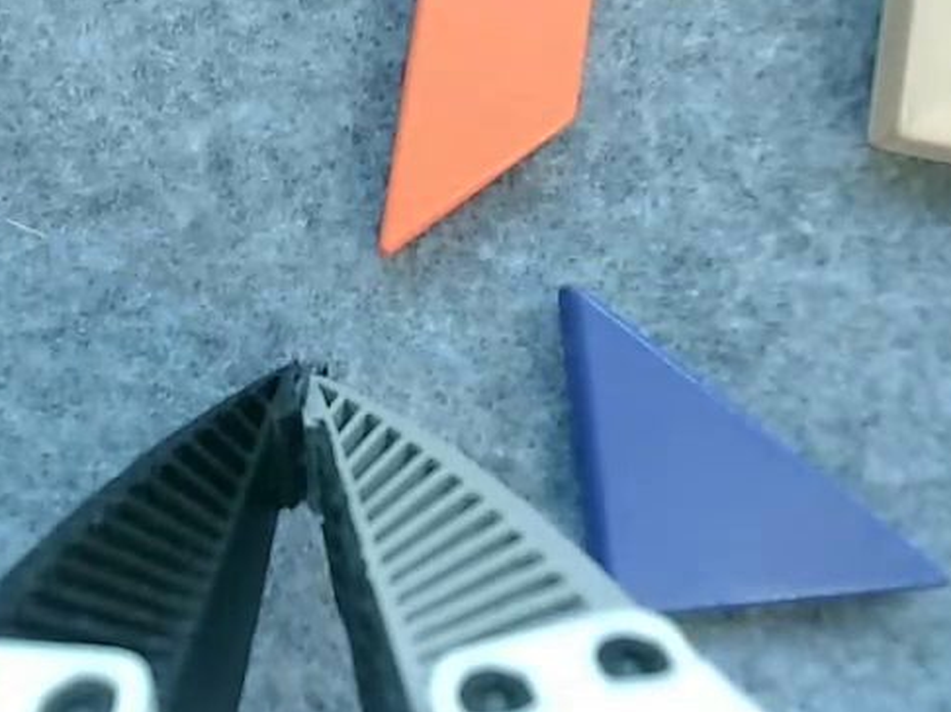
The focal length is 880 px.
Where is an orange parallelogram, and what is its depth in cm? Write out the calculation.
Position in the image: (499, 38)
Opposite edges: (414, 17), (586, 44)
Size in pixels = √((586 - 414)² + (44 - 17)²) = 174 px
Actual size ≈ 2.5 cm
Depth = focal length × actual size / size in pixels = 880 × 2.5 / 174 = 12.6 cm
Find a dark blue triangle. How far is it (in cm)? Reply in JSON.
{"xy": [709, 513], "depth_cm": 12.0}
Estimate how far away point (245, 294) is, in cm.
13.2
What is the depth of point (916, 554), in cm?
11.9
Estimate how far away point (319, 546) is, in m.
0.129
